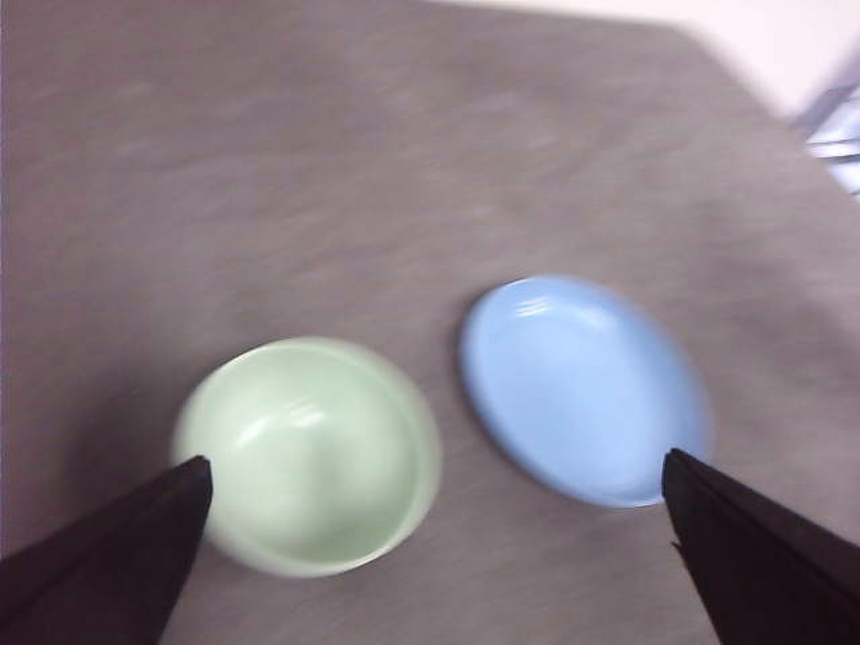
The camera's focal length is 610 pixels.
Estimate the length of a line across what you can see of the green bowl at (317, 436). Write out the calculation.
Real span: about 13.6 cm
Edges: (264, 346), (358, 565)
Apparent span = sqrt((358 - 264)^2 + (565 - 346)^2) = 238 px
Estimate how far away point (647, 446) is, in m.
0.481
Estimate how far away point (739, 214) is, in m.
0.761
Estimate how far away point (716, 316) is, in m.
0.627
